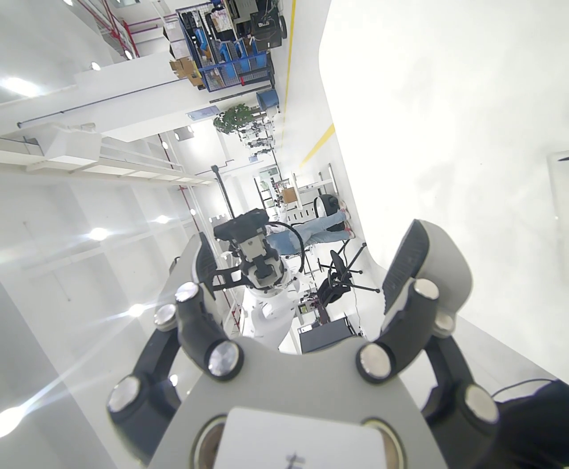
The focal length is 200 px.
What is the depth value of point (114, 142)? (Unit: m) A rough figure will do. 4.7 meters
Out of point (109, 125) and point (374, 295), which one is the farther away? Point (109, 125)
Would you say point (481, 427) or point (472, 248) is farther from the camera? Point (472, 248)
